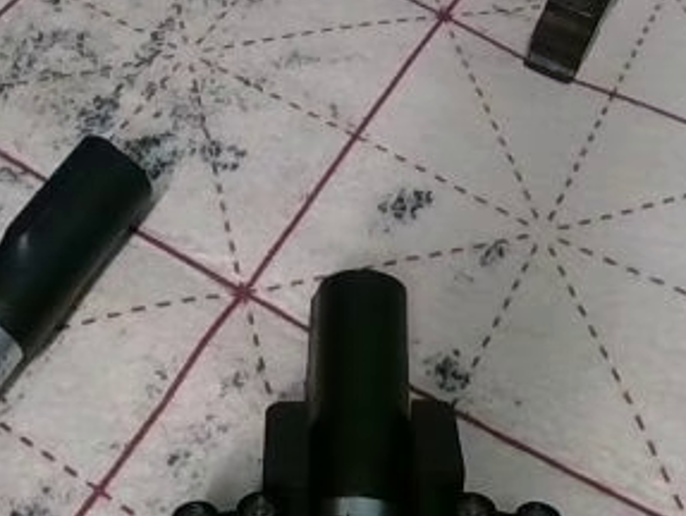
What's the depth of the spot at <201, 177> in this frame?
221 mm
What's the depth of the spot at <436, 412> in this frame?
161 mm
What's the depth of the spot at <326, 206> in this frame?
218 mm
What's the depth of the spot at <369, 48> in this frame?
244 mm
